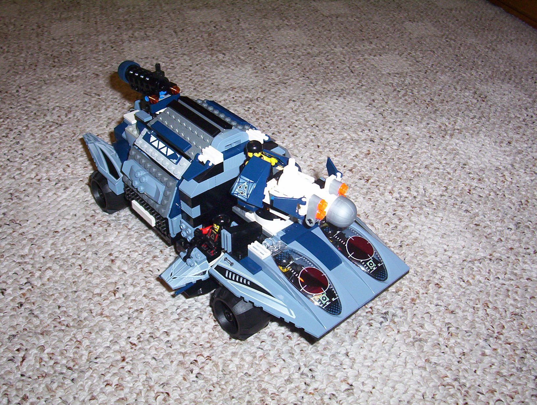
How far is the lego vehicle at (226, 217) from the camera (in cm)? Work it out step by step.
Edges: (117, 69), (395, 281)
Real size: about 29.5 cm
Apparent size = sqrt((395 - 117)^2 + (281 - 69)^2) = 350 px
Focal length: about 670 px
Distance from the camera = focal length * real size / apparent size = 670 * 29.5 / 350 = 56.5 cm
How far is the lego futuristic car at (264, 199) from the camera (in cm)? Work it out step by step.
Edges: (117, 67), (397, 279)
Real size: about 29.6 cm
Apparent size = sqrt((397 - 117)^2 + (279 - 67)^2) = 351 px
Distance from the camera = focal length * real size / apparent size = 670 * 29.6 / 351 = 56.5 cm
